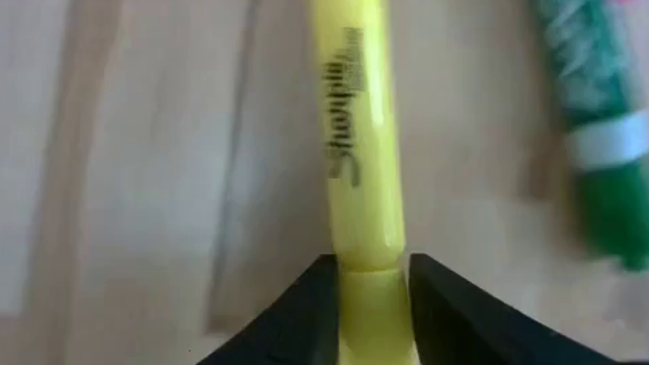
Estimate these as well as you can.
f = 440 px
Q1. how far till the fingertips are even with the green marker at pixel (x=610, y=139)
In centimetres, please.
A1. About 1.1 centimeters.

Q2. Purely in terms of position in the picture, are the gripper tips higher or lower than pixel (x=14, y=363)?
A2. Higher.

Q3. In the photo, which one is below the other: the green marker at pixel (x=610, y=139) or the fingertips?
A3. The fingertips.

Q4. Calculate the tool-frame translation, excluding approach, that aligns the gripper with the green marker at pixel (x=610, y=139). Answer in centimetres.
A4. Right by 5.6 centimeters, then up by 3.2 centimeters.

